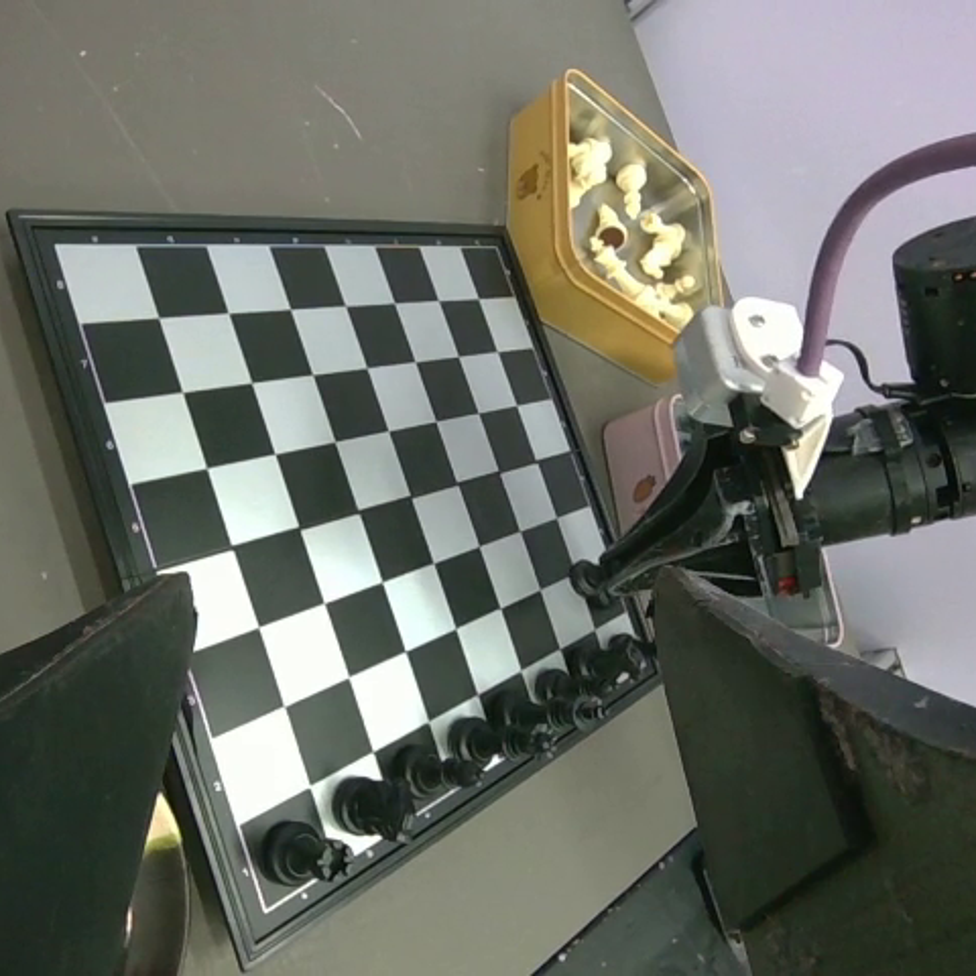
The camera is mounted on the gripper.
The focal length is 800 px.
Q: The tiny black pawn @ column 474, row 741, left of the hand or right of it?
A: right
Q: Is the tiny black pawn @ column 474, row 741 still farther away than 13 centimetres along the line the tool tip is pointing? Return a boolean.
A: false
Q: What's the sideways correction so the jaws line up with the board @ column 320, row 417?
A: 5.0 centimetres to the left
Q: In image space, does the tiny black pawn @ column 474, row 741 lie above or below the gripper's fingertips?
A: below
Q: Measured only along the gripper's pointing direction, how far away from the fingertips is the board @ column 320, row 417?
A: 19.7 centimetres
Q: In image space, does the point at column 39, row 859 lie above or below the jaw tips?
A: below
